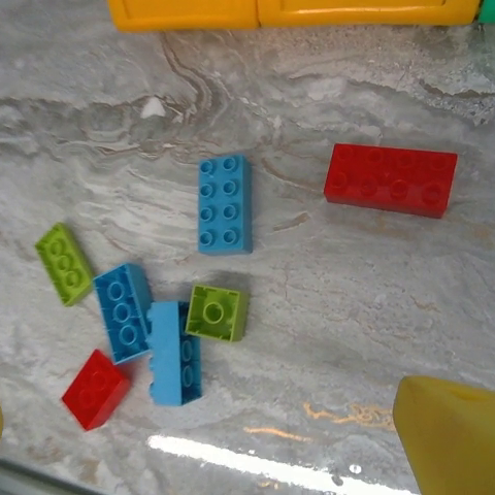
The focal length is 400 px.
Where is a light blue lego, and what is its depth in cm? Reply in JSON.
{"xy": [174, 363], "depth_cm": 24.6}
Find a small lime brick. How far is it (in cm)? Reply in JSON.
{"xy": [66, 265], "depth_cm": 32.6}
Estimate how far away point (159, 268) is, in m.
0.30
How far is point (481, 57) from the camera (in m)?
0.23
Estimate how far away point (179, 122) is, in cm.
30.9
